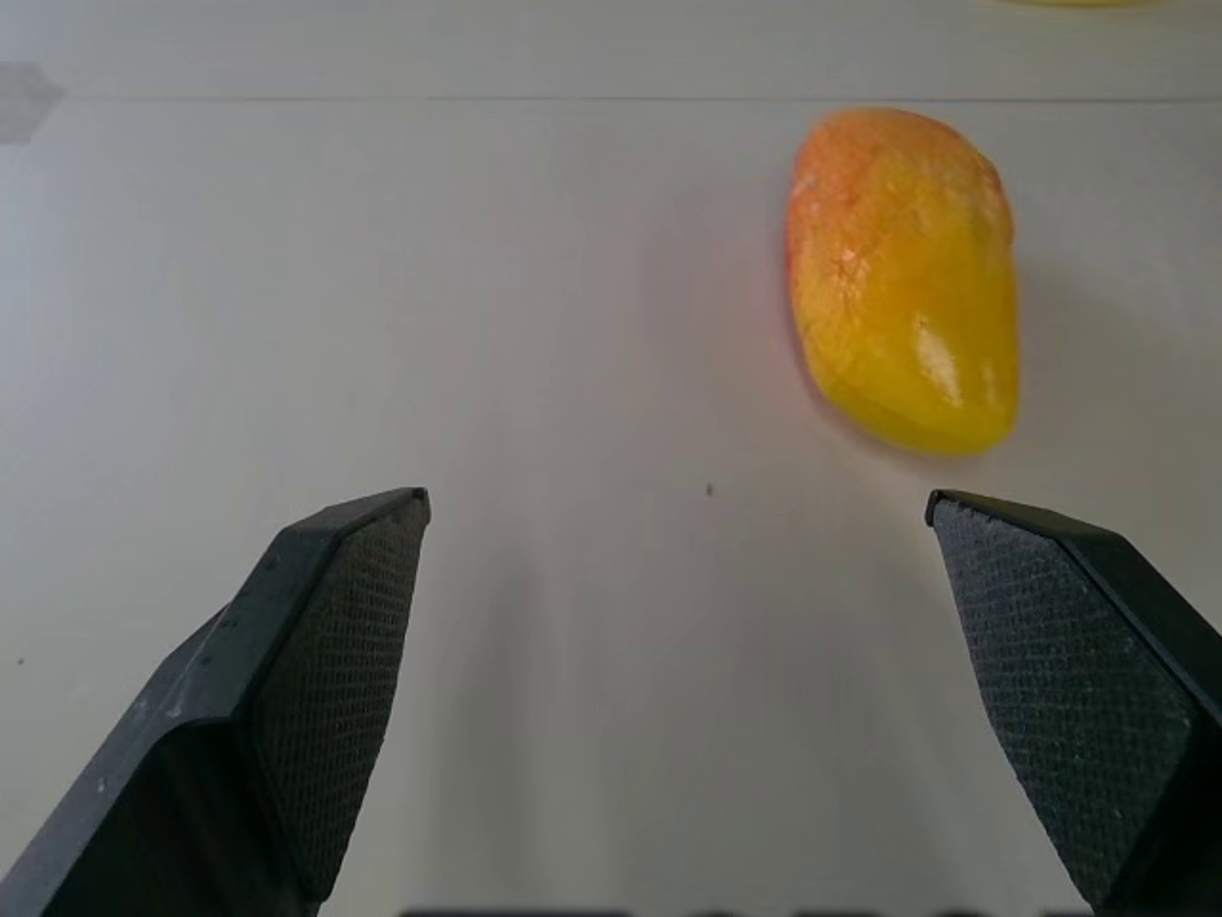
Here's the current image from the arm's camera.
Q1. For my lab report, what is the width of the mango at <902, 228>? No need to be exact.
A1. 0.05 m

